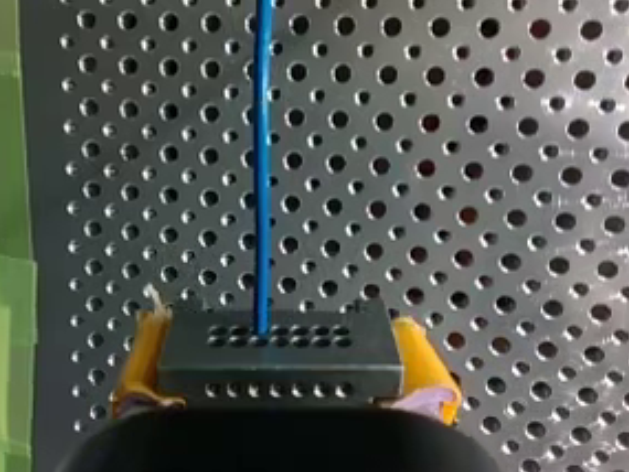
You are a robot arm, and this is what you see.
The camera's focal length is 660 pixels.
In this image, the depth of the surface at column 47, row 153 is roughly 32.2 centimetres.
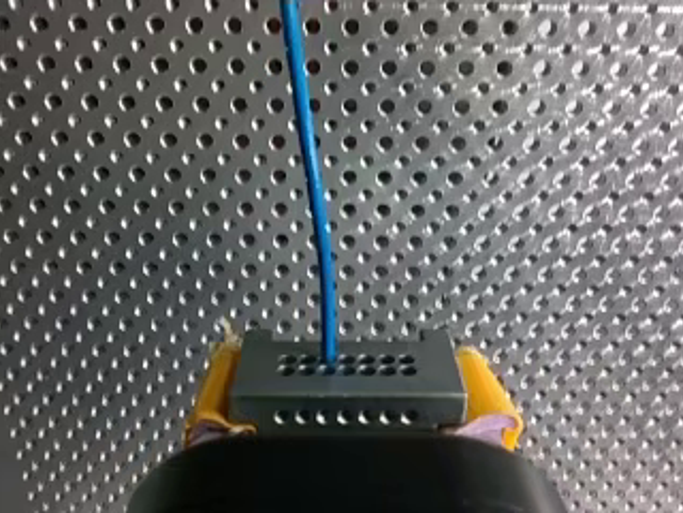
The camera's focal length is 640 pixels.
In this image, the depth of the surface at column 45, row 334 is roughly 41.3 centimetres.
